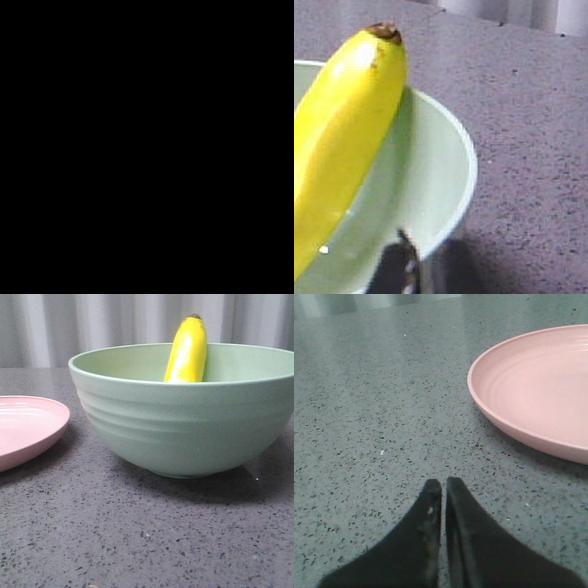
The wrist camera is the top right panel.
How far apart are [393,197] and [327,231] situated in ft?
0.14

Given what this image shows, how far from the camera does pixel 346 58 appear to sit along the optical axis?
30.0cm

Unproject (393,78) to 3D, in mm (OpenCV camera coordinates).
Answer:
(-21, -30, 300)

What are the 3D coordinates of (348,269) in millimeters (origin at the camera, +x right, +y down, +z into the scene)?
(-42, 55, 314)

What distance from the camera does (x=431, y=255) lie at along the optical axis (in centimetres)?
10.7

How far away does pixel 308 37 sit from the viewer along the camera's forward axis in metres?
0.65

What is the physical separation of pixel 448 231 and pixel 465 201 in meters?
0.02

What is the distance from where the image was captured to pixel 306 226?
28.2cm

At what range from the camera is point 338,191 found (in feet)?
0.95

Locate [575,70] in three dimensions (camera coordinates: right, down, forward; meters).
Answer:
(0.116, -0.066, 0.594)

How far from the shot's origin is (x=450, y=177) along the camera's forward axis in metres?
0.28

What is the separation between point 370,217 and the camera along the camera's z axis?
0.33 metres

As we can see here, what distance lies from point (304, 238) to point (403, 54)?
0.09 meters

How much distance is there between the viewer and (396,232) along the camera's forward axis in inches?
12.40

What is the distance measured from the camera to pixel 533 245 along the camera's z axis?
1.236ft
